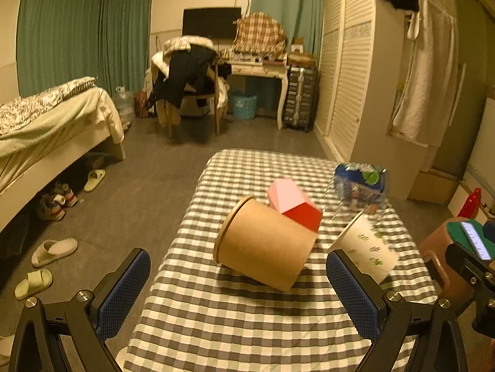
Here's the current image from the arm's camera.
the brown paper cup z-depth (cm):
20
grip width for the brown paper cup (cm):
9
